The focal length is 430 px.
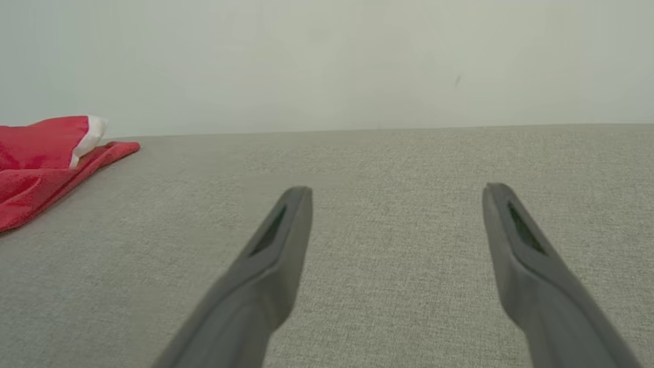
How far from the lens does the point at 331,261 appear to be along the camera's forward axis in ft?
0.901

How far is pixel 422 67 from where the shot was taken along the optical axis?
0.577 m

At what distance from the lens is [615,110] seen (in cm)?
49.3

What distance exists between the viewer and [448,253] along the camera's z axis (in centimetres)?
25.2

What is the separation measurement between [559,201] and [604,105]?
322mm

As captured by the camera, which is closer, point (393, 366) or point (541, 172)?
point (393, 366)

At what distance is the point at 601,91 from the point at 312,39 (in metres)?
0.398

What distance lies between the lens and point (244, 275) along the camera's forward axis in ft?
0.279

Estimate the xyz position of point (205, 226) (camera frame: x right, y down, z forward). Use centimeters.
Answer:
(-8.9, 3.2, 34.6)

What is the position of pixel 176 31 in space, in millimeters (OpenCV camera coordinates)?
(-226, -235, 713)

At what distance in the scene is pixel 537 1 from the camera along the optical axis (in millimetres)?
478

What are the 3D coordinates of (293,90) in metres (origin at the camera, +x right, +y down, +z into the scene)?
(-0.048, -0.143, 0.678)

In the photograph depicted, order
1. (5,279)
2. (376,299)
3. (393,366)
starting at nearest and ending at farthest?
1. (393,366)
2. (376,299)
3. (5,279)

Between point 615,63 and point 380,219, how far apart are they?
1.300ft

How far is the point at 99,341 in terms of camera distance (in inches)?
10.68

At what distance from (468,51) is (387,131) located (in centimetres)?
19.3

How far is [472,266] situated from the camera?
0.238 meters

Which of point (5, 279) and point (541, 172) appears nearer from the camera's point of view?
point (541, 172)

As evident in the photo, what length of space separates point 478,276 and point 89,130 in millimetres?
470

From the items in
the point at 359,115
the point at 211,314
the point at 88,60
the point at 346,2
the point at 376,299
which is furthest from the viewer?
the point at 88,60

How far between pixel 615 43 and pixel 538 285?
1.728 feet

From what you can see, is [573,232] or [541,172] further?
[541,172]

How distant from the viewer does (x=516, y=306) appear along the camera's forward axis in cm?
8.1
